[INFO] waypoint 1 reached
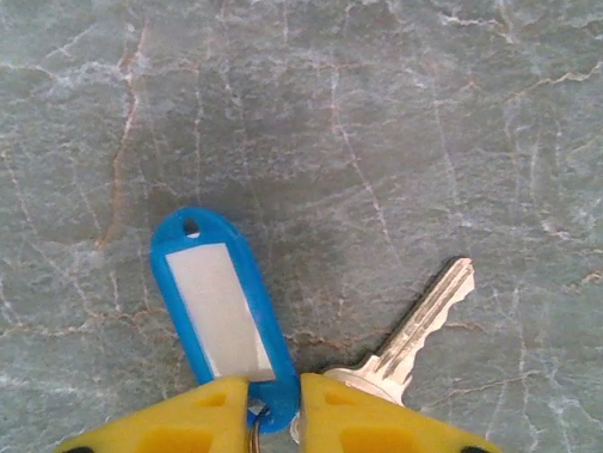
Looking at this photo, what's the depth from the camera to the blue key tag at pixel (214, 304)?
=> 0.088 m from the camera.
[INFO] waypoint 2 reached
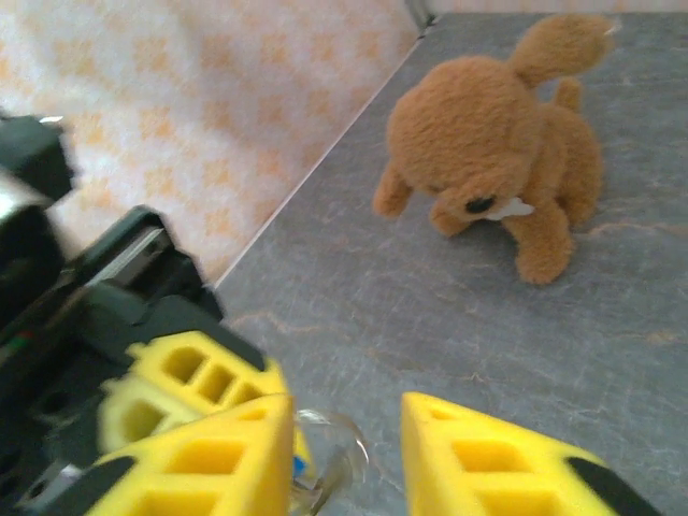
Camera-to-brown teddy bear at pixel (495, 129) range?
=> Somewhere near 0.293 m.
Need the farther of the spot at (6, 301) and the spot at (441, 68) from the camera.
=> The spot at (441, 68) is further away.
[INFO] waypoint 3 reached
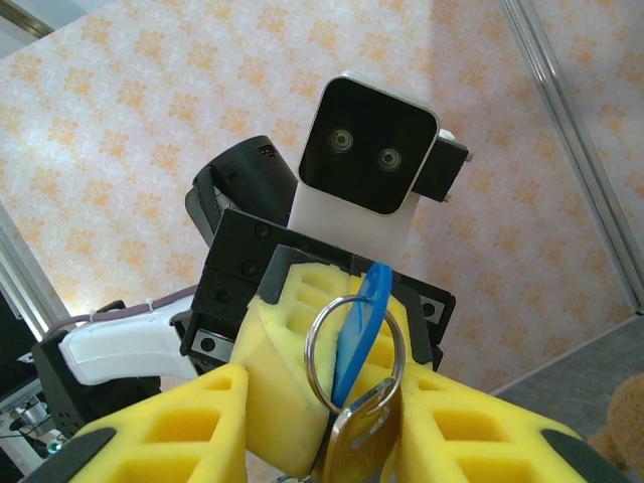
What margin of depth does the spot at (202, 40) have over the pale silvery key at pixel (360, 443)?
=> Close to 0.612 m.
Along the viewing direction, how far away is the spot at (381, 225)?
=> It's roughly 0.153 m from the lens.
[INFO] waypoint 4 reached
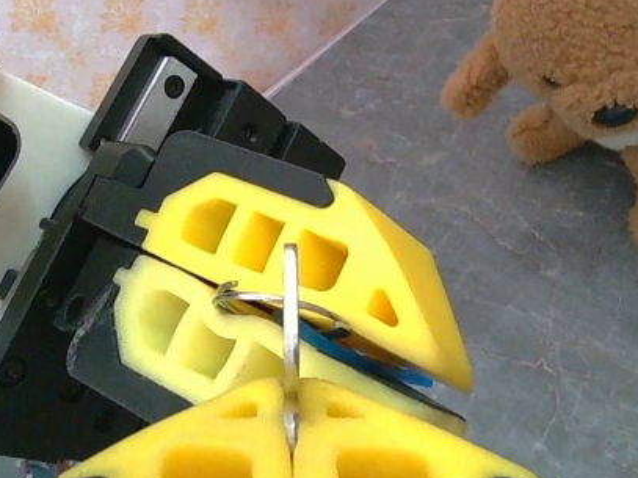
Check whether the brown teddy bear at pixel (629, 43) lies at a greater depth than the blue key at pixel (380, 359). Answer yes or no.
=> yes
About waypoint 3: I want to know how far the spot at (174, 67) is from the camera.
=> About 0.694 m.
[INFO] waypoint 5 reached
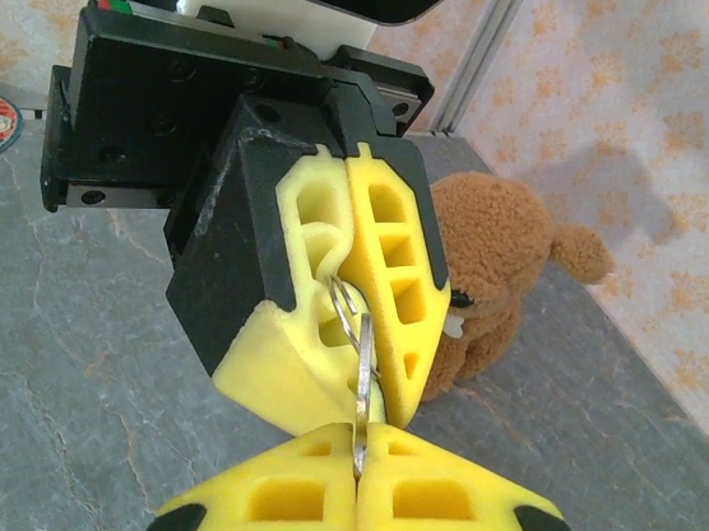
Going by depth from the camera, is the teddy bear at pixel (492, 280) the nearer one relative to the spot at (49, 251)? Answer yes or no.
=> yes
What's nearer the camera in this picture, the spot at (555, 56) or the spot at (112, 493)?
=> It's the spot at (112, 493).
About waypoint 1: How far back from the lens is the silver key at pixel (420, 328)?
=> Looks like 0.103 m.
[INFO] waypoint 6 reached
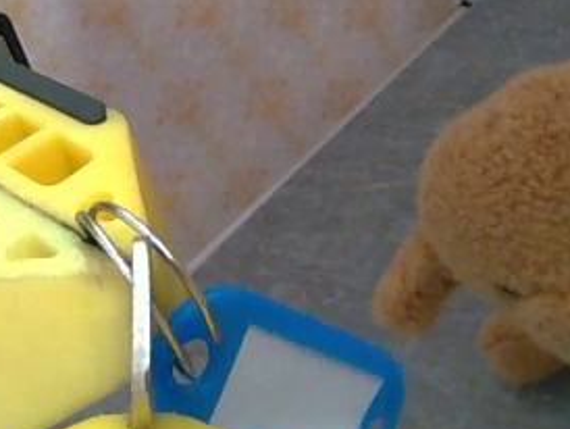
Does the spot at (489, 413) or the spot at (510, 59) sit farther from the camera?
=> the spot at (510, 59)
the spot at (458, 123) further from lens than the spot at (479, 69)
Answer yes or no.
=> no
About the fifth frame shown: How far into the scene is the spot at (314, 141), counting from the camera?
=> Close to 0.111 m.
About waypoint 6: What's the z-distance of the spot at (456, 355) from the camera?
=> 0.548 m or so.
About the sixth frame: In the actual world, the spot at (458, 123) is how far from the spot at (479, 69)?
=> Roughly 0.401 m.
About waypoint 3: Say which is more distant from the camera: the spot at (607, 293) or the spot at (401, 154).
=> The spot at (607, 293) lies farther out.
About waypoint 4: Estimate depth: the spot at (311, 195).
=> Somewhere near 0.114 m.
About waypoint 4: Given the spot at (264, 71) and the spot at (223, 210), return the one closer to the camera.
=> The spot at (223, 210) sits closer.
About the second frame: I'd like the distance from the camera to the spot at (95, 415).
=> Close to 0.111 m.
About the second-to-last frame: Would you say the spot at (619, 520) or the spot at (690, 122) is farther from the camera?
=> That's the spot at (690, 122).
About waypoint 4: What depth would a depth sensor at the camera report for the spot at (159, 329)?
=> Looks like 0.121 m.
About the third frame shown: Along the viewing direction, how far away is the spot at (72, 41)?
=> 0.682 m or so.
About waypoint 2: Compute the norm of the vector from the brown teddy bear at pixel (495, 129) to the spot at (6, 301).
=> approx 0.286 m
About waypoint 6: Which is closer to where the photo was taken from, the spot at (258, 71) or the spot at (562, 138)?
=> The spot at (562, 138) is nearer the lens.
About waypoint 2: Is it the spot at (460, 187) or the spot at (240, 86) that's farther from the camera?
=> The spot at (240, 86) is further.
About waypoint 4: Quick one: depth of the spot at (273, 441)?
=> The camera is 0.074 m from the spot at (273, 441).
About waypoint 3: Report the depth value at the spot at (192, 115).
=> Somewhere near 0.703 m.
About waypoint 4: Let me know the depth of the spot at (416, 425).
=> Estimated at 0.079 m.
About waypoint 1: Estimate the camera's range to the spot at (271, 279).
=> About 0.096 m from the camera.
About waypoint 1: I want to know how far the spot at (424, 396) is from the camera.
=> About 0.107 m from the camera.
